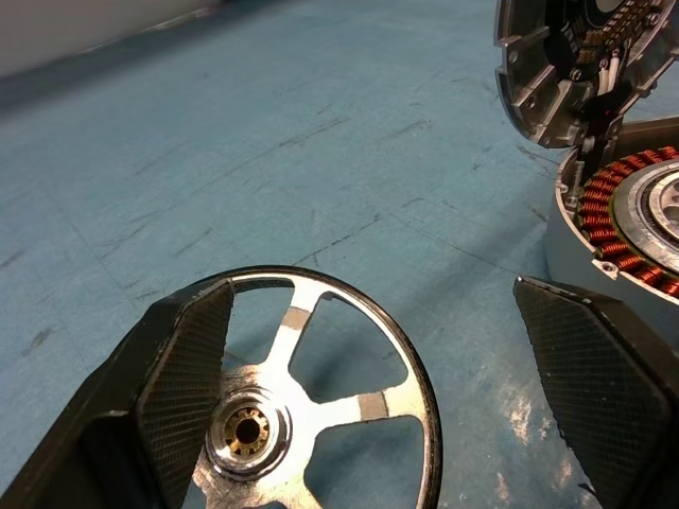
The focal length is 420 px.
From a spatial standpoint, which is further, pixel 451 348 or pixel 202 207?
pixel 202 207

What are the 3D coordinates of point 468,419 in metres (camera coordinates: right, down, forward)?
(0.036, 0.045, 0.116)

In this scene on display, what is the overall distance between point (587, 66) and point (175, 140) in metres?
0.232

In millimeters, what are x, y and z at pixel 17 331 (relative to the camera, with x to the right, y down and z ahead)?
(-132, 31, 170)

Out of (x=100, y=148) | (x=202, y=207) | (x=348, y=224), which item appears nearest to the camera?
(x=348, y=224)

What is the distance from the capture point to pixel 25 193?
0.829 feet

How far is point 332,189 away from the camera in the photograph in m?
0.203

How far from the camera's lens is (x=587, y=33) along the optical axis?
121 millimetres

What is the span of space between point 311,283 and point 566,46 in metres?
0.099

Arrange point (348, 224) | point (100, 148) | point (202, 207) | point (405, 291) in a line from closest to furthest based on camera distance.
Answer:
point (405, 291) → point (348, 224) → point (202, 207) → point (100, 148)

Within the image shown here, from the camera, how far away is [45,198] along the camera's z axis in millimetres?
244

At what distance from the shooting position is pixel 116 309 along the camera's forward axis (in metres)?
0.170

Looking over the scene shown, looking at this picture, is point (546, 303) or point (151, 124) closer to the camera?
point (546, 303)

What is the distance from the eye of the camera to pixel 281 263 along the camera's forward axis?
6.80 inches

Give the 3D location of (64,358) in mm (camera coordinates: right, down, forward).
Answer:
(-103, 38, 156)

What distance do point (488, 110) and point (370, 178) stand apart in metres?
0.084

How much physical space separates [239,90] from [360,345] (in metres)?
0.243

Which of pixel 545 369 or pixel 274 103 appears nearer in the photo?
pixel 545 369

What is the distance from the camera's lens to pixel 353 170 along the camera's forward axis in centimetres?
21.2

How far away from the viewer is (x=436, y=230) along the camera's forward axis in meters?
0.171

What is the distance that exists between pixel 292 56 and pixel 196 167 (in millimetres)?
157

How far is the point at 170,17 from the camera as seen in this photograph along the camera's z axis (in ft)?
1.568

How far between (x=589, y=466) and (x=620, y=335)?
2.7 cm
